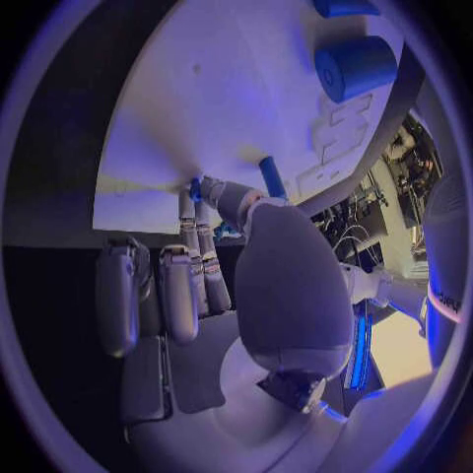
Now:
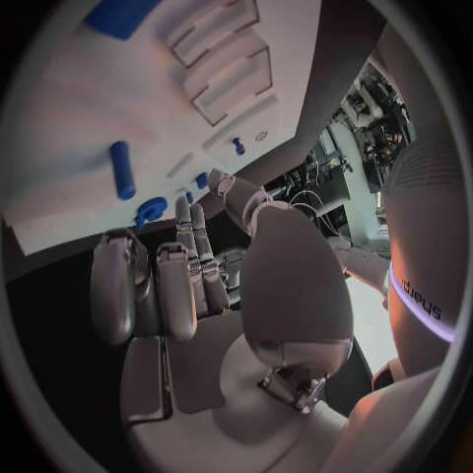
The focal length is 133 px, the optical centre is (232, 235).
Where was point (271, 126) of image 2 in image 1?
[343, 167]
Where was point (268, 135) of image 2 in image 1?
[338, 174]
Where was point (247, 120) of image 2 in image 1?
[334, 162]
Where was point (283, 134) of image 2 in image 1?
[345, 173]
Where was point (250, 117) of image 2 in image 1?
[336, 161]
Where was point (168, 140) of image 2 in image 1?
[286, 166]
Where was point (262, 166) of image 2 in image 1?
[320, 199]
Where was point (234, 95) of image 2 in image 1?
[342, 147]
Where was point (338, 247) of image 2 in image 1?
[381, 279]
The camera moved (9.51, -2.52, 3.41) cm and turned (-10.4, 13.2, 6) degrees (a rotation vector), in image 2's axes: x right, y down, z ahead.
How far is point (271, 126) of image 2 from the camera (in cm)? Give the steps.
In image 1: (343, 167)
Lens distortion: too large to triangulate
Depth by eye ≈ 18.6 cm
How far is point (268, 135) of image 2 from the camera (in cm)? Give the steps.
In image 1: (338, 174)
Lens distortion: too large to triangulate
Depth by eye ≈ 20.9 cm
